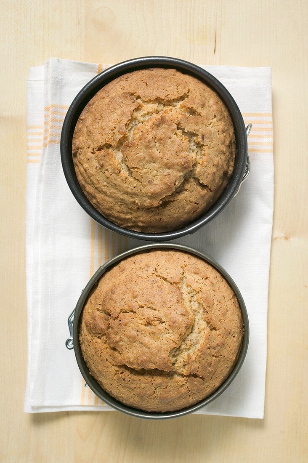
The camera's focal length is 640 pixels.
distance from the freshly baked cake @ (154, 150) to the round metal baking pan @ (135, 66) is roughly 10.4 cm
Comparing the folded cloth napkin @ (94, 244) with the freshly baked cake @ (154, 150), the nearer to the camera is the freshly baked cake.
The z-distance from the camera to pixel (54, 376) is 76.6 cm.
